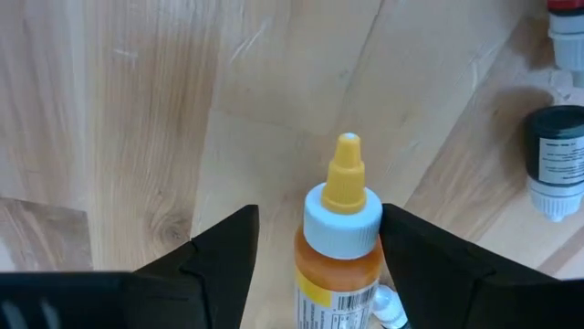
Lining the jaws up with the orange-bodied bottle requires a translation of 0.4 centimeters to the right and 0.0 centimeters down.
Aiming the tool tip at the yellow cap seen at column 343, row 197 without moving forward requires 0.6 centimeters to the right and 1.4 centimeters up.
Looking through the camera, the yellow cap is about 9.4 centimeters away.
